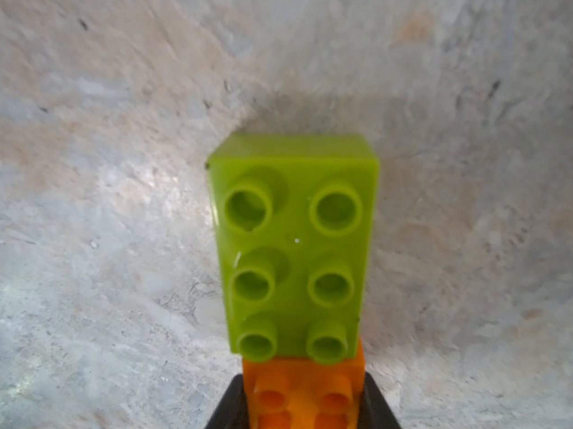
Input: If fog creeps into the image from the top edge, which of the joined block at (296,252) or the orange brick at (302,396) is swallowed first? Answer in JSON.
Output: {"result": "the joined block"}
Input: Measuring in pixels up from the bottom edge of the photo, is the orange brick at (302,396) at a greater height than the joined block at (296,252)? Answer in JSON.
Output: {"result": "no"}
